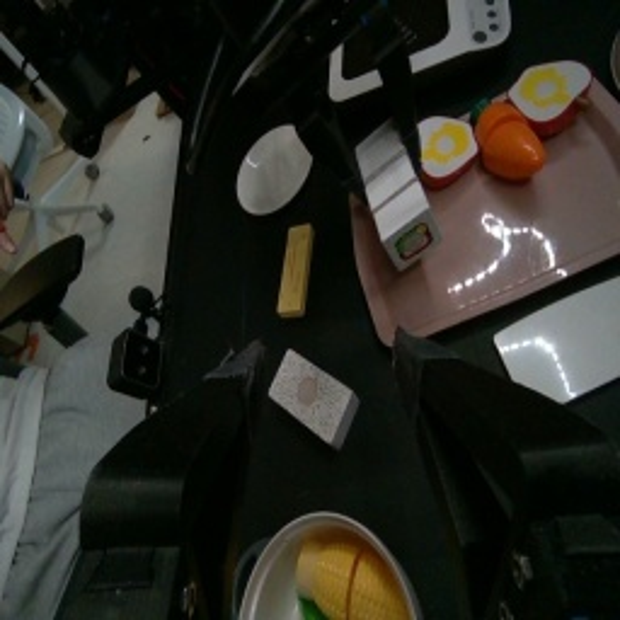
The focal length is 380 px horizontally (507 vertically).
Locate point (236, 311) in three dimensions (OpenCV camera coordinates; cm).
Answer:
(-8.3, 0.3, 41.9)

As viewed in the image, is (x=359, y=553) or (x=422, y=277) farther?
(x=422, y=277)

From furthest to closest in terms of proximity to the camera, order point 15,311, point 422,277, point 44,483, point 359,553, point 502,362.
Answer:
1. point 15,311
2. point 44,483
3. point 422,277
4. point 502,362
5. point 359,553

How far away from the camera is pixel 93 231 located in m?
1.930

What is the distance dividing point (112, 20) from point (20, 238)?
1867 millimetres

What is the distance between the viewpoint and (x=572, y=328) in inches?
10.82

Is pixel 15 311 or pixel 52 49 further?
pixel 15 311

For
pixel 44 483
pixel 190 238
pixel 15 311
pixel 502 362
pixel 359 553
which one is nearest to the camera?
pixel 359 553

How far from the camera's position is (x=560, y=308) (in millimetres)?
283

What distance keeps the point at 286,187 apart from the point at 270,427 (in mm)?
214

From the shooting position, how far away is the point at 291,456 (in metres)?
0.329

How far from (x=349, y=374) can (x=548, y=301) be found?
6.37 inches

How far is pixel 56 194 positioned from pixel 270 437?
2.271 meters

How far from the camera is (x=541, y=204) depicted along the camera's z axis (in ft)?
1.034

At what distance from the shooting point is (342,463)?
1.014 ft

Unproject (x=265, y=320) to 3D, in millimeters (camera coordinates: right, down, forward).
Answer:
(-49, 10, 397)

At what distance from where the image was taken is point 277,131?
492 millimetres

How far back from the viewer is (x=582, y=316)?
27.5 cm

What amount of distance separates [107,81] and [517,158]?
686 mm

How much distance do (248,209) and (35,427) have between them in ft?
1.555

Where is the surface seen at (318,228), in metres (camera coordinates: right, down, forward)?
(0.007, -0.064, 0.413)

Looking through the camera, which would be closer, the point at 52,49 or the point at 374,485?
the point at 374,485

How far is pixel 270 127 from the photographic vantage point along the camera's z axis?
51.8 cm
